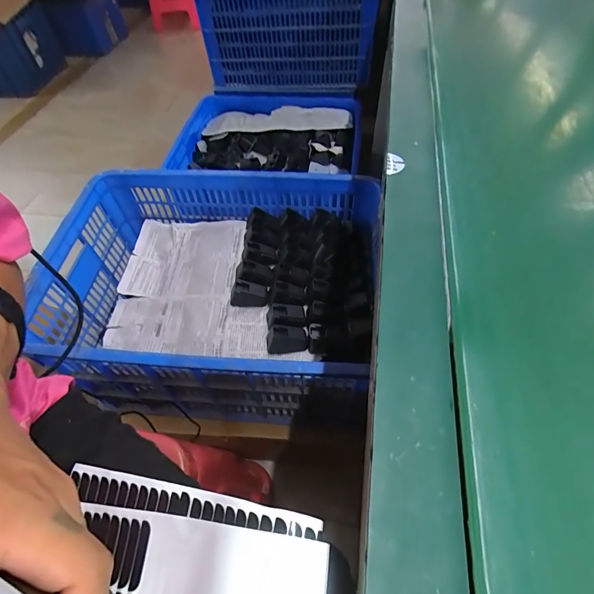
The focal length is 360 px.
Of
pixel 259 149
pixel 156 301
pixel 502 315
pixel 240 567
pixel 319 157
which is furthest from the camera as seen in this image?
pixel 502 315

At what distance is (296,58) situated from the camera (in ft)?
4.209

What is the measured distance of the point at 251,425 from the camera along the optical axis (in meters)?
0.700

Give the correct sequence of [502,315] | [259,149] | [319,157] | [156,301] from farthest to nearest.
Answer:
1. [502,315]
2. [259,149]
3. [319,157]
4. [156,301]

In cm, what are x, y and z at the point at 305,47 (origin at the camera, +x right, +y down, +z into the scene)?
(3.1, -88.2, 126.8)

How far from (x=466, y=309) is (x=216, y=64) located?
1.660 metres

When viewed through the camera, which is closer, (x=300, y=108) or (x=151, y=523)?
(x=151, y=523)

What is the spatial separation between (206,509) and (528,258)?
175.5cm

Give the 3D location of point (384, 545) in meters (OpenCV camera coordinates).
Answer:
(0.047, 0.135, 0.194)

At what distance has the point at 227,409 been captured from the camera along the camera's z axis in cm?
72.8

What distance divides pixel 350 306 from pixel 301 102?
988 mm

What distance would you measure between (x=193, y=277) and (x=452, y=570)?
2.091ft

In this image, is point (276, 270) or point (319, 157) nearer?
point (276, 270)

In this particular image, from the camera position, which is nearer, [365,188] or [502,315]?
[365,188]

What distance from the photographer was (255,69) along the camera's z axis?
1.324 metres

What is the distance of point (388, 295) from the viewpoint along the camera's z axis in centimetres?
31.5

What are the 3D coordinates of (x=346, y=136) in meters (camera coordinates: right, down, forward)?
(0.162, -0.529, 1.183)

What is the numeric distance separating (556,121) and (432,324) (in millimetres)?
1055

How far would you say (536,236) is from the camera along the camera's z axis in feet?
4.971

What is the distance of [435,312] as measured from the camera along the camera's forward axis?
11.45 inches

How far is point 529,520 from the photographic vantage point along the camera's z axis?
0.694 ft

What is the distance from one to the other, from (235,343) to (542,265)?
59.33 inches

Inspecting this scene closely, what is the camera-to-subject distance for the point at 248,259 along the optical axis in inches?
27.25
